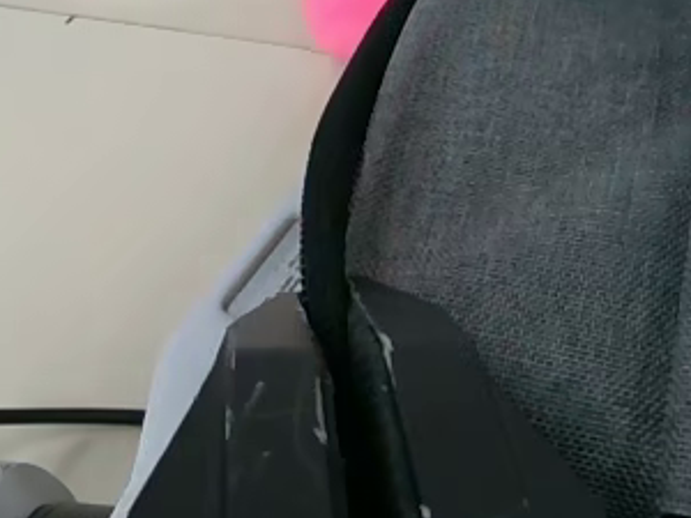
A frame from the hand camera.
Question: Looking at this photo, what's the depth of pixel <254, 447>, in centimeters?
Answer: 6.5 cm

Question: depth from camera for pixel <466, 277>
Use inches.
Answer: 4.2 in

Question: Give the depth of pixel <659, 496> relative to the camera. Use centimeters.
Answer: 8.3 cm

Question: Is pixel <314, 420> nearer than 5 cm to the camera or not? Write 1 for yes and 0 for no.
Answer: 0

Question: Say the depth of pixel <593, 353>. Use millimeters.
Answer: 98 mm

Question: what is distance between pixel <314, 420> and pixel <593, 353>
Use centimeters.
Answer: 4.0 cm

